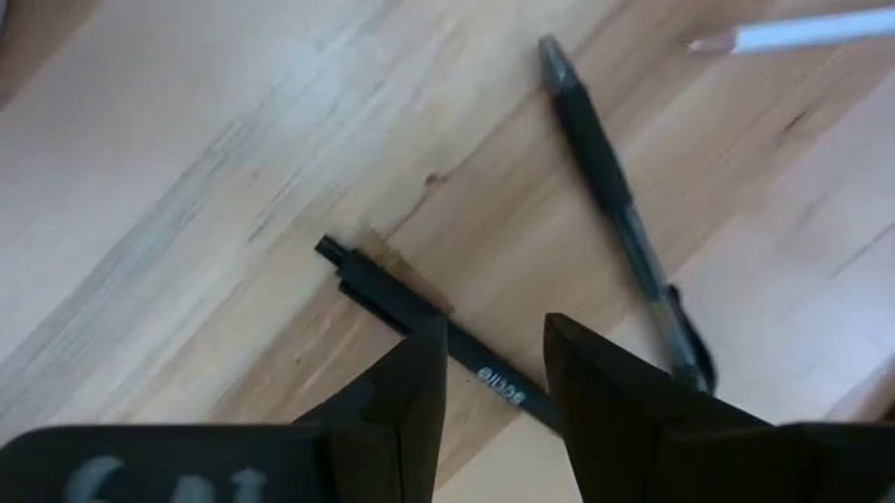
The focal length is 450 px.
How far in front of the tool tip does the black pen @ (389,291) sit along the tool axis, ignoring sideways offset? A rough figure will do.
Approximately 3 centimetres
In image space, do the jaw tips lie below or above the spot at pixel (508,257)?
Below
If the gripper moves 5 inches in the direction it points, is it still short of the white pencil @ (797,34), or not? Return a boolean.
False
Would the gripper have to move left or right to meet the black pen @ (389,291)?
Left
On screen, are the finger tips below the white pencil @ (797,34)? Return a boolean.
True
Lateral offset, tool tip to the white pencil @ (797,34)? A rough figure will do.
Right 10 centimetres
